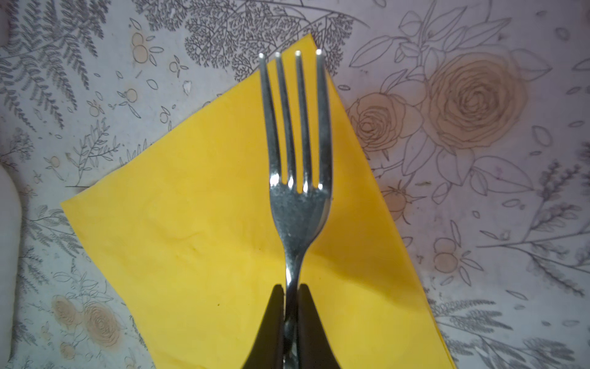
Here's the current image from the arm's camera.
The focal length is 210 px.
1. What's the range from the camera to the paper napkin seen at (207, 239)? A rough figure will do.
roughly 13 cm
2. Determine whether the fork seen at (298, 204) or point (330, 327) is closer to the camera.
the fork seen at (298, 204)
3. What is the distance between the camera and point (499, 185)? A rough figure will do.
roughly 9 cm
